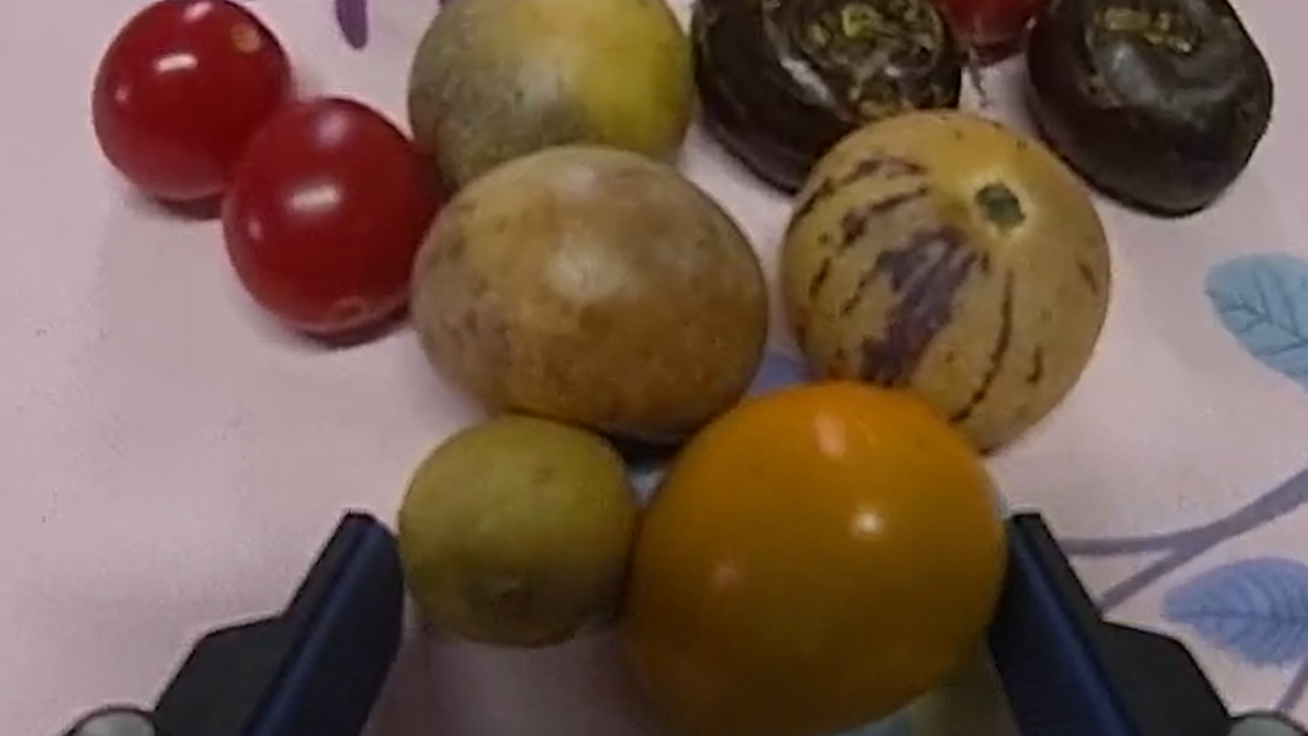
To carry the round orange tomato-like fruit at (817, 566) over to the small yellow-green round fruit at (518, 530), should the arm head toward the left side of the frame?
Yes
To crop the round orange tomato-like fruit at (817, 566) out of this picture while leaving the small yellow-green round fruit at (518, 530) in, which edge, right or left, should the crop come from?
Right
